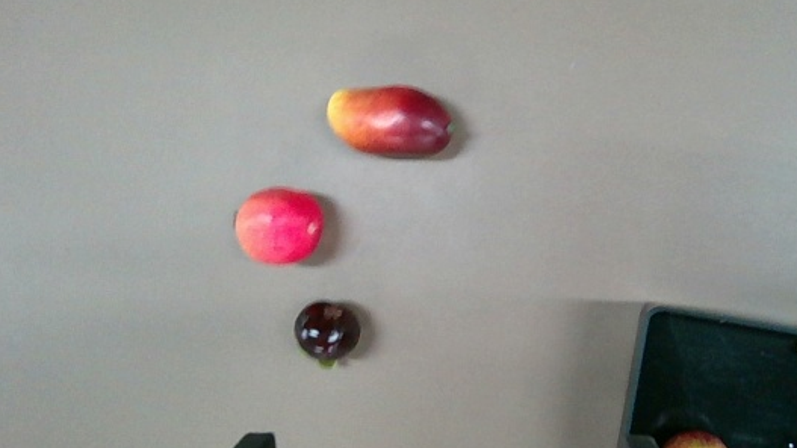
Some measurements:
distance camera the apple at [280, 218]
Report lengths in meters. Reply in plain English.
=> The z-distance from the camera to the apple at [280, 218] is 0.536 meters.
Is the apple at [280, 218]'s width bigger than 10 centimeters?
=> No
